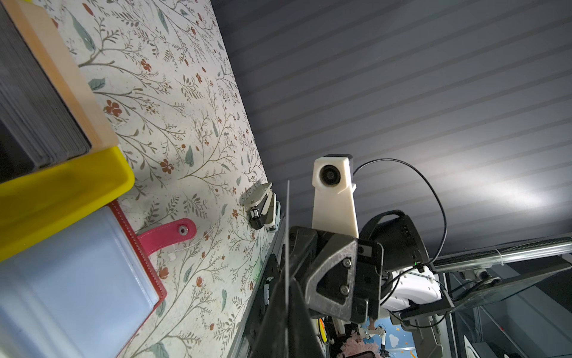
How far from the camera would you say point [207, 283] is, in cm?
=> 27.0 cm
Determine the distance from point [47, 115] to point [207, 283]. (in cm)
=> 23.0 cm
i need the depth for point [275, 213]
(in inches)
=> 20.9 in
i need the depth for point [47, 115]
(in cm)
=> 11.4 cm
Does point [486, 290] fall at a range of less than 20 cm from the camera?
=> No
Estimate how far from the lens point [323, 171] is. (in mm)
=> 205 mm
